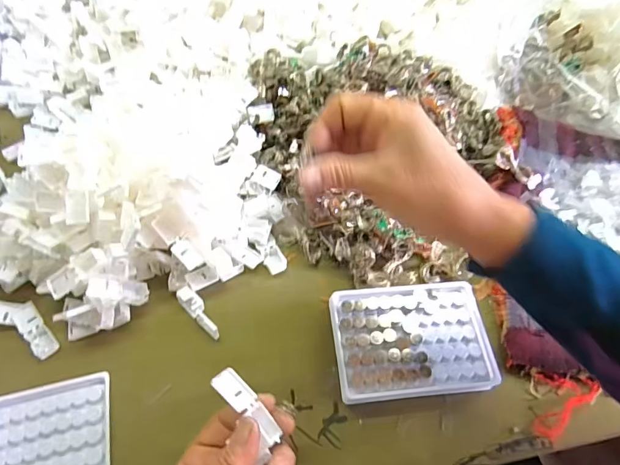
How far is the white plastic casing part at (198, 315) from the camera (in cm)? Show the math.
Edges: (177, 290), (219, 338)
Real size ≈ 5.7 cm
Size in pixels = √((219 − 177)² + (338 − 290)²) = 64 px
Focal length ≈ 420 px
Depth = focal length × real size / size in pixels = 420 × 5.7 / 64 = 37.4 cm
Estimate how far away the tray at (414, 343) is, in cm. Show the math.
Edges: (334, 350), (487, 334)
Real size ≈ 13.6 cm
Size in pixels = √((487 − 334)² + (350 − 334)²) = 154 px
Depth = focal length × real size / size in pixels = 420 × 13.6 / 154 = 37.1 cm
